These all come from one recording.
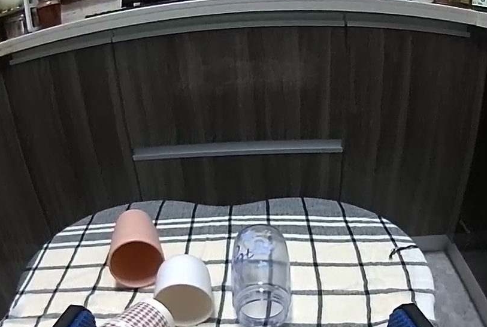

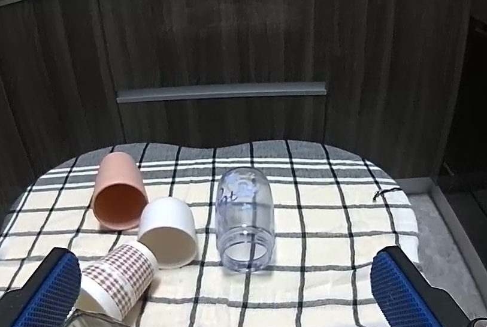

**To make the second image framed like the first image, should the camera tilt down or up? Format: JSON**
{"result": "up"}

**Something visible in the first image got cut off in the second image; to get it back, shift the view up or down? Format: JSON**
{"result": "up"}

